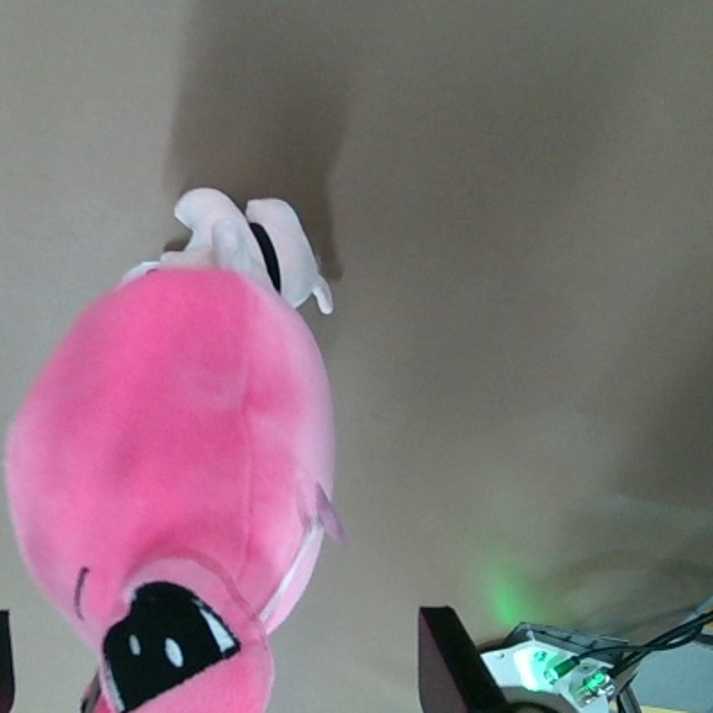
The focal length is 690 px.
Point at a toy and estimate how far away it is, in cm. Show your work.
Location: (177, 455)
Edge pixels: (16, 535), (326, 504)
Size in pixels = sqrt((326 - 16)**2 + (535 - 504)**2) = 312 px
Real size ~ 12.4 cm
Distance = focal length * real size / size in pixels = 690 * 12.4 / 312 = 27.4 cm
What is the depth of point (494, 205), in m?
0.542
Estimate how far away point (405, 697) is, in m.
1.008
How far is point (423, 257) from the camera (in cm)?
57.0
